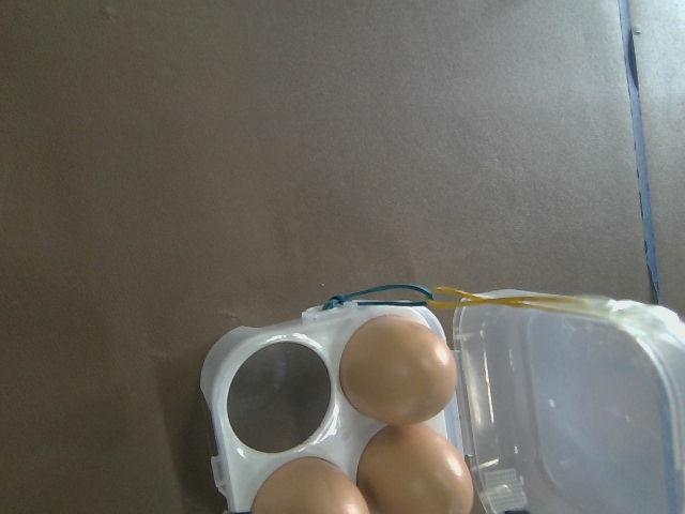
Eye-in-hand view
Comparing pixel (529, 254) and pixel (625, 498), the more distant object is pixel (529, 254).
The straight-line distance between pixel (302, 217) and pixel (485, 257) is 110 mm.
The picture puts pixel (645, 399) at a depth of 170 mm.
Between pixel (302, 217) and pixel (485, 257), the one closer to the camera is pixel (302, 217).
Seen from the camera, pixel (74, 323) lies at a depth of 187 mm.
In camera coordinates, pixel (629, 253) has a depth of 331 mm.
